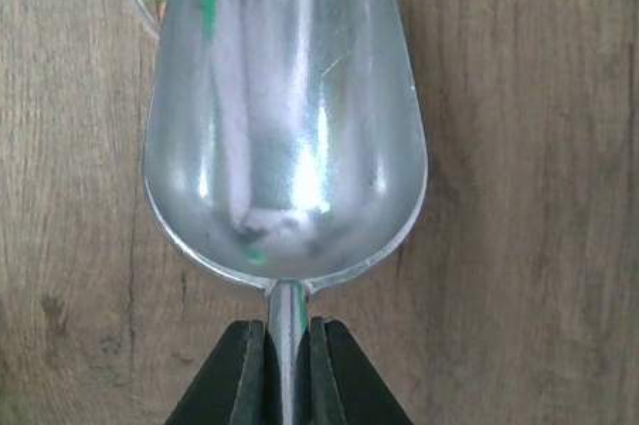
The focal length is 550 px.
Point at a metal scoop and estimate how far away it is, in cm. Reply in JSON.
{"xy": [286, 149], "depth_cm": 11.1}
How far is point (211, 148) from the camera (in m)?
0.111
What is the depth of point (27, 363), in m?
0.236
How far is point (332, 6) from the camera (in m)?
0.121
